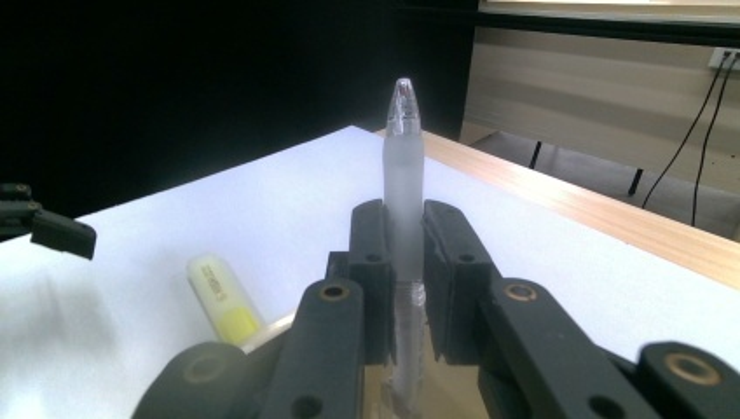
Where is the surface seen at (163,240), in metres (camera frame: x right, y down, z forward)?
(-0.203, 0.031, 0.372)

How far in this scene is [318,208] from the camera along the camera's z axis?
0.401 meters

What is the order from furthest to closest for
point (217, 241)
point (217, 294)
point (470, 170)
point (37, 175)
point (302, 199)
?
point (37, 175) → point (470, 170) → point (302, 199) → point (217, 241) → point (217, 294)

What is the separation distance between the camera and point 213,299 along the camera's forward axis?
279 mm

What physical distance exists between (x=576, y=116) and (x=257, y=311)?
1.404 metres

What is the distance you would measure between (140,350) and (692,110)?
4.679ft

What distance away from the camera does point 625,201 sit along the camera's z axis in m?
1.508

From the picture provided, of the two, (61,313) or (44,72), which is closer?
(61,313)

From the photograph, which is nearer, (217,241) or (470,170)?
(217,241)

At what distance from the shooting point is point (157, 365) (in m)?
0.248

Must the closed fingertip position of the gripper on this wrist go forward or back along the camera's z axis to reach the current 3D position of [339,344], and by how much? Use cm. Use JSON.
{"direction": "back", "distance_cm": 5.9}

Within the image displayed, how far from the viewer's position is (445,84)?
120.7 centimetres

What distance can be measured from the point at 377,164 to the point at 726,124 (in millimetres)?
1154

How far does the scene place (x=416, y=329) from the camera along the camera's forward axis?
8.8 centimetres

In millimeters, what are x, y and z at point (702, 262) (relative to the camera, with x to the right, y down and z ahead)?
(290, 47, 328)

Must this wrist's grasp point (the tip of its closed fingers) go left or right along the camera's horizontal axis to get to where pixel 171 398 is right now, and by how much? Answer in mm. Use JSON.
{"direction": "left", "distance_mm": 34}

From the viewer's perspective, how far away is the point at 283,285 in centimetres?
30.5

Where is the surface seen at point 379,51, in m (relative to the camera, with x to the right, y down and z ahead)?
(0.027, -0.418, 1.005)

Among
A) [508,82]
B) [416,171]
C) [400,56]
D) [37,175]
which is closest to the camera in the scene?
[416,171]

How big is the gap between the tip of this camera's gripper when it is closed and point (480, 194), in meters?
0.310

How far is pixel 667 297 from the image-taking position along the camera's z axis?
0.270 m

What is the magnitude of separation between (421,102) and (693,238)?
0.887 m

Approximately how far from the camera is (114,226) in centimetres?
40.0

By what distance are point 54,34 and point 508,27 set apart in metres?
1.007

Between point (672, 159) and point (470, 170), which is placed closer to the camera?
point (470, 170)

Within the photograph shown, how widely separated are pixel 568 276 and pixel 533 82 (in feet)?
4.372

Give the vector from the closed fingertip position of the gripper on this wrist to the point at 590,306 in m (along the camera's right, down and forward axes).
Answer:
(0.149, 0.063, 0.156)
